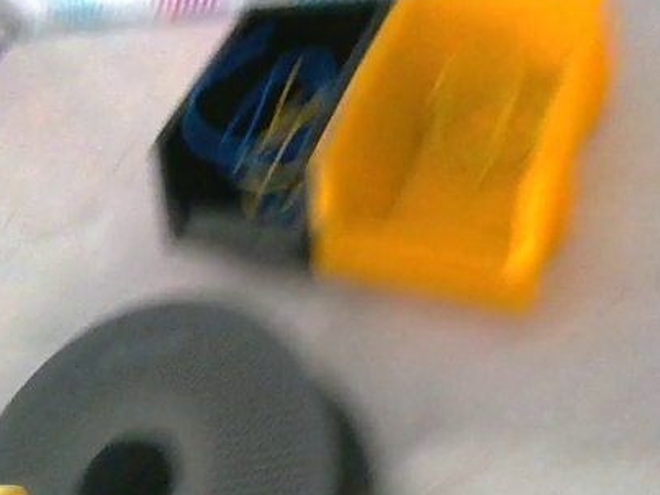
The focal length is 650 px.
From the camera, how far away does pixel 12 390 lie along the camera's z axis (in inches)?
17.35

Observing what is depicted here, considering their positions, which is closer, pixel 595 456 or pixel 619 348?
pixel 595 456

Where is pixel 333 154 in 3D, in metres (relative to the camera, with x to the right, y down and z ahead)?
(0.002, -0.048, 0.337)

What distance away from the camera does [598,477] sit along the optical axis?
0.270 m

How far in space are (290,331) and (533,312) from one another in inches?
5.46

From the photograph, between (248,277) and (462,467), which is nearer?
(462,467)

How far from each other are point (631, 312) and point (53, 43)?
27.11 inches

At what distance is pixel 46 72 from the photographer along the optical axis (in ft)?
2.317

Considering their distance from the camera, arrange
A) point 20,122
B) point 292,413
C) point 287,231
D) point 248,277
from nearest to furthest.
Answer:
point 292,413 < point 287,231 < point 248,277 < point 20,122

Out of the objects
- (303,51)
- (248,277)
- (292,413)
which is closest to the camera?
(292,413)

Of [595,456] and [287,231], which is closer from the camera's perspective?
[595,456]

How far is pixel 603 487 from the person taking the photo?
0.877 ft

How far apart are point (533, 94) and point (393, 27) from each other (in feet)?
0.298

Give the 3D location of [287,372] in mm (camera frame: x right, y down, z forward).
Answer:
(-19, 55, 281)

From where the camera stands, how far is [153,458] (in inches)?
11.59

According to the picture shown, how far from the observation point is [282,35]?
464mm

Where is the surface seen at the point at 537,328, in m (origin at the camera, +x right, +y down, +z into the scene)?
(0.105, 0.041, 0.321)

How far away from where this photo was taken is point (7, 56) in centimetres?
77.4

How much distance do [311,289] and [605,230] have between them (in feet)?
0.556

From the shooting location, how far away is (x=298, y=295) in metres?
0.392

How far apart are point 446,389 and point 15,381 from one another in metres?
0.304

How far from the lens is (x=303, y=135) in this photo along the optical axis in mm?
455

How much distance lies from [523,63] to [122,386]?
29.0 centimetres
